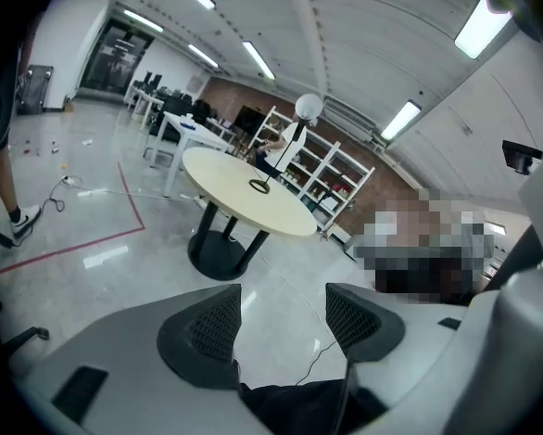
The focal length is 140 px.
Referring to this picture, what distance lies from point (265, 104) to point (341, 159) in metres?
2.984

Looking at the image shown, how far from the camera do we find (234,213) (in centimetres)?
50.0

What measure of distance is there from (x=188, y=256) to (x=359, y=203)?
379.9cm

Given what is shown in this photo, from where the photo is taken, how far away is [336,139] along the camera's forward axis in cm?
323.0

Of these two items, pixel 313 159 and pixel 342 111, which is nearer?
pixel 342 111

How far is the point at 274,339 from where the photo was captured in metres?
0.811

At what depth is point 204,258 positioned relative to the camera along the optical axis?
1.065m

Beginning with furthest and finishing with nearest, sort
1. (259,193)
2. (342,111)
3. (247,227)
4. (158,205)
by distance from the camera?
(342,111) → (247,227) → (158,205) → (259,193)

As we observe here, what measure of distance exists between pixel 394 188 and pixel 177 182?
15.093 ft

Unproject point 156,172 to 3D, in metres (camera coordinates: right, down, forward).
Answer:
(-1.539, -0.588, 1.537)

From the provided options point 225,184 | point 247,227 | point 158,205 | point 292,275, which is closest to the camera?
point 225,184

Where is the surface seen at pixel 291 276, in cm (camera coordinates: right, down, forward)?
(21.7, 66.5, 147.5)

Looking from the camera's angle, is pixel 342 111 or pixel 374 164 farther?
pixel 374 164

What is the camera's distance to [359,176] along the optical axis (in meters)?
3.137

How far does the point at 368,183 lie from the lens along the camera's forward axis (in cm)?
309.4

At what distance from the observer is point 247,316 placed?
2.849 feet

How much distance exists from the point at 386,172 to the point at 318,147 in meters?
1.947

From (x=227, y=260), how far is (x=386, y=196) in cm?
392.7

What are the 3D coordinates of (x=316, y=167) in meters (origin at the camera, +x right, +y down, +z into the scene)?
(1.178, -1.334, 3.458)

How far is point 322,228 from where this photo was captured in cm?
328.6

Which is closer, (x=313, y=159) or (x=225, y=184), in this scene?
(x=225, y=184)

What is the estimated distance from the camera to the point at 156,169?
1.595 m

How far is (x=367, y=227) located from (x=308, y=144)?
2.677m
